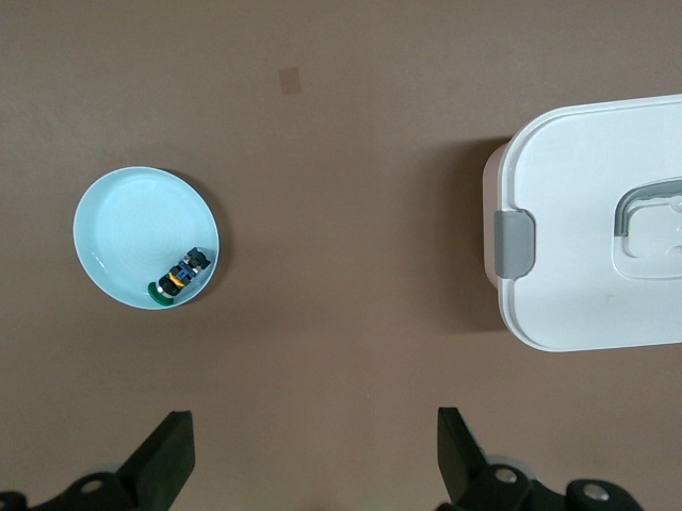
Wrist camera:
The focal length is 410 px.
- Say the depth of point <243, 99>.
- 19.8 inches
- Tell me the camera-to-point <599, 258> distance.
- 15.5 inches
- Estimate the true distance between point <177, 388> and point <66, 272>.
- 8.7 inches
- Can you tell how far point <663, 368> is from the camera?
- 23.0 inches
